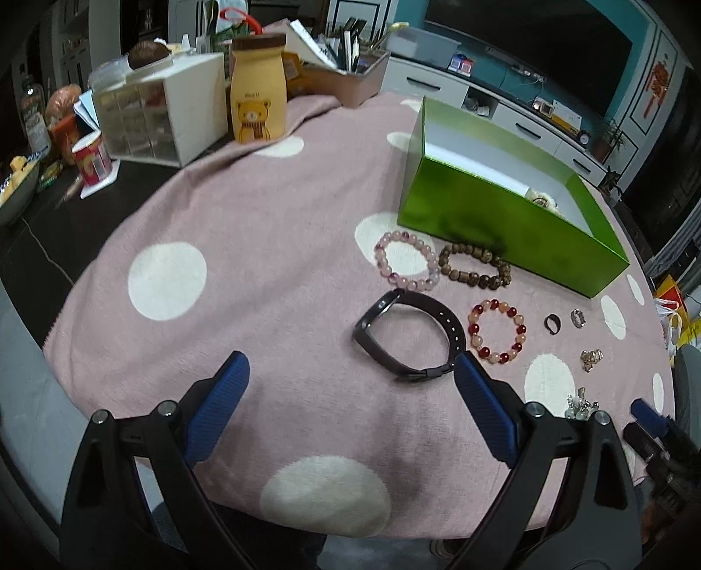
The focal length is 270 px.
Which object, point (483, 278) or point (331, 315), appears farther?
point (483, 278)

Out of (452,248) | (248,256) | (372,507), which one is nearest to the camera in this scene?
(372,507)

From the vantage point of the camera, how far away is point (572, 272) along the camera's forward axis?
21.7 centimetres

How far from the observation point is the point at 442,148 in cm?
35.1

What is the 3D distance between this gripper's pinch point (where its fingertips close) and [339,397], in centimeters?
4.0

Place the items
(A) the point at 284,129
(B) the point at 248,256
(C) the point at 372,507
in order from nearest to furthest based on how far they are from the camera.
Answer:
(C) the point at 372,507 < (B) the point at 248,256 < (A) the point at 284,129

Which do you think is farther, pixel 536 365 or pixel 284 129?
pixel 284 129

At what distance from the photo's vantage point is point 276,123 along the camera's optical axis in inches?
11.07

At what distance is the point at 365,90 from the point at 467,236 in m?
0.350

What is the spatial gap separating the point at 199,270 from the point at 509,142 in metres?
0.417

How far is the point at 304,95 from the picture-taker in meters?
0.372

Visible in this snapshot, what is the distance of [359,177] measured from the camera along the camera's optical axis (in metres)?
0.273

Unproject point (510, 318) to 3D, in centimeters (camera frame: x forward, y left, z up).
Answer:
(20.0, -13.8, -3.5)

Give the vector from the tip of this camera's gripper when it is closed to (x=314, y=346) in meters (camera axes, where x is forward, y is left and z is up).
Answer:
(0.033, 0.022, -0.008)

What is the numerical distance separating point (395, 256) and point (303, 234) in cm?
7.7

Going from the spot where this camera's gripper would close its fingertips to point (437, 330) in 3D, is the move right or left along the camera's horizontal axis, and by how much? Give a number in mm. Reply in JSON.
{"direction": "right", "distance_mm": 62}

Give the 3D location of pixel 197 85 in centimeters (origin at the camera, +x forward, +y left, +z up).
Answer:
(20.2, 16.7, 20.9)

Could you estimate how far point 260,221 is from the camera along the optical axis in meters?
0.215

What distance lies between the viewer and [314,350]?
0.531 feet

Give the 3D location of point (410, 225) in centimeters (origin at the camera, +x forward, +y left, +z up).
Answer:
(23.4, -5.4, 4.7)

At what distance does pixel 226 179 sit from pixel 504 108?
1.973 meters

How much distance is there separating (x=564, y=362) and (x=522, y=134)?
6.621ft

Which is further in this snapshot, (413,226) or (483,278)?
(413,226)

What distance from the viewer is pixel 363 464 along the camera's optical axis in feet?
0.414

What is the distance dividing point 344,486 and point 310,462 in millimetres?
24

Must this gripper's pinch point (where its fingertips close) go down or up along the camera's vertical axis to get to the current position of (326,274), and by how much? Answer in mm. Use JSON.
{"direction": "up", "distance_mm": 37}

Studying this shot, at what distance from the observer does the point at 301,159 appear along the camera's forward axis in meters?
0.276
